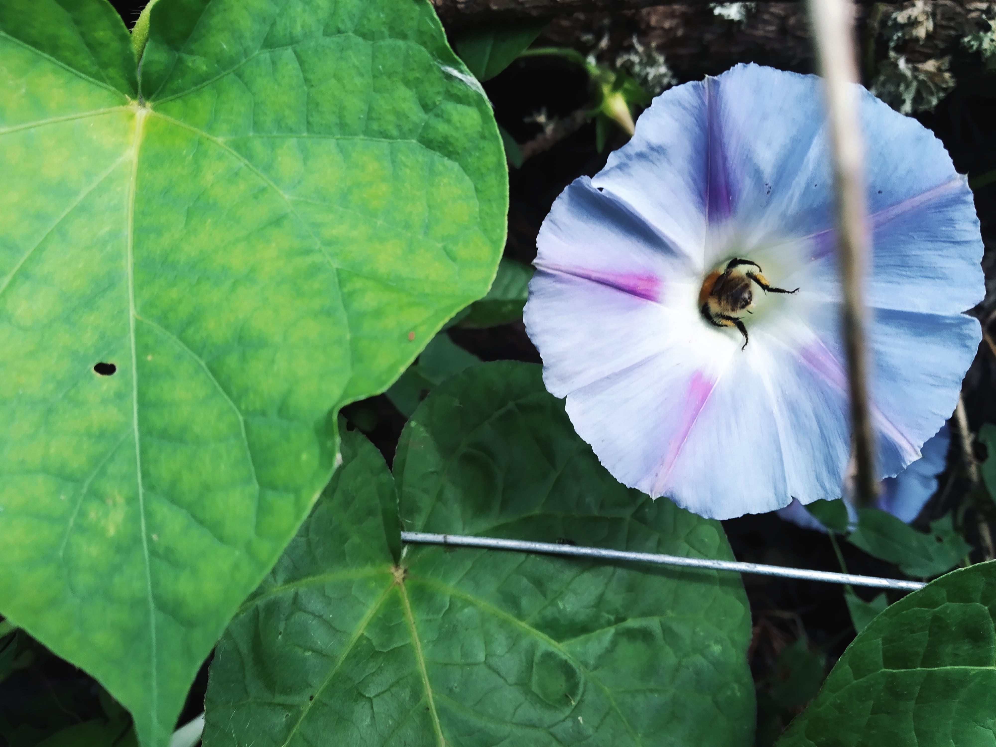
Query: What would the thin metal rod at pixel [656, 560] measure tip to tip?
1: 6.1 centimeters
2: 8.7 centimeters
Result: 2
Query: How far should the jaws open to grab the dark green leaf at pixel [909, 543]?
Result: 1.0 centimeters
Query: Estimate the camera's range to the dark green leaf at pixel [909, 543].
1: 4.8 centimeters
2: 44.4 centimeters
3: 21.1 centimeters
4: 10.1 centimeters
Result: 3
